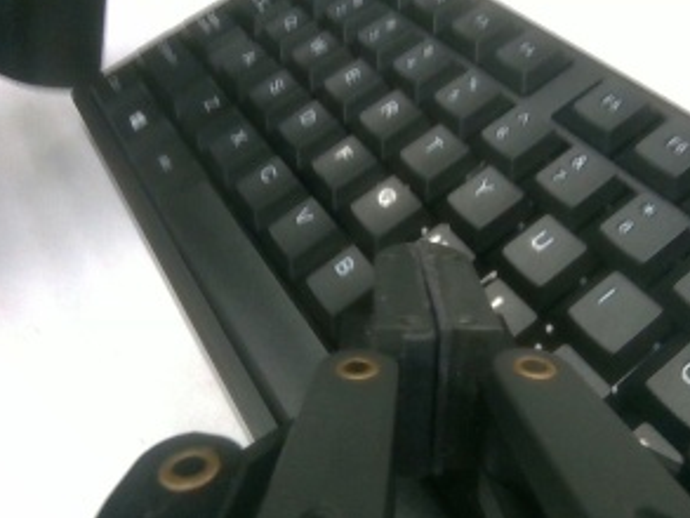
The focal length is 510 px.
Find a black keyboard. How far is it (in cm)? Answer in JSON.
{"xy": [356, 114], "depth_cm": 14.7}
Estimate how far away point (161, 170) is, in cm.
14.9
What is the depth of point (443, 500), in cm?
7.8
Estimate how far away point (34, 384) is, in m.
0.141
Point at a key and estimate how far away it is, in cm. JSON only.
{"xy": [615, 316], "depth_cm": 10.1}
